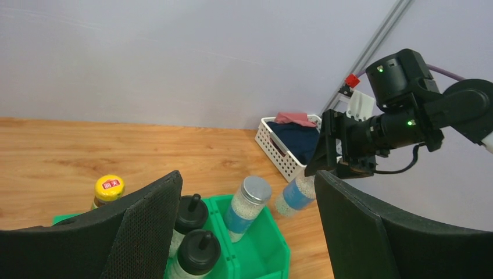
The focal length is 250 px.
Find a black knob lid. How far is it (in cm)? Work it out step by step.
Pixel: (199, 250)
Endpoints: (181, 243), (217, 261)
Size in pixels = √((217 - 181)² + (261 - 243)²) = 40 px
True size ≈ 5.8 cm
Distance = focal length × true size / size in pixels = 250 × 5.8 / 40 = 36.2 cm
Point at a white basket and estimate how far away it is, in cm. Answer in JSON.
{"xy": [290, 167], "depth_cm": 71.3}
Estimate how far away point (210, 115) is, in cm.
75.4
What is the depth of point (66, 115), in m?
0.582
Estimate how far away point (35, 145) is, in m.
0.510
